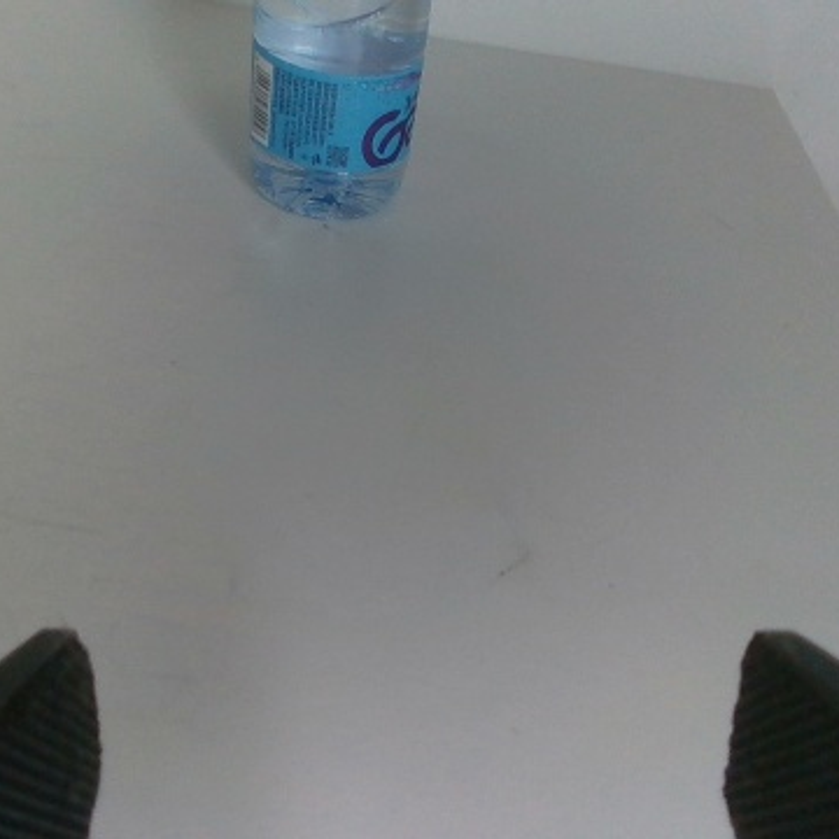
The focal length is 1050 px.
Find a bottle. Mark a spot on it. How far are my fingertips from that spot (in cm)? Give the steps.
Where the fingertips would meet: pixel (415, 709), depth ≈ 11.9 cm
Bottle: pixel (336, 47), depth ≈ 37.5 cm
Ahead = object depth - fingertip depth = 37.5 - 11.9 = 25.6 cm
Right of the fingertips ≈ -1.2 cm
Down from the fingertips ≈ -16.6 cm
Straight-line distance = √(ahead² + right² + down²) = √(25.6² + (-1.2)² + (-16.6)²) = 30.5 cm
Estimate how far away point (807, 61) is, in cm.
58.8
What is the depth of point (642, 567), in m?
0.303
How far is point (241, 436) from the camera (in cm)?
32.4
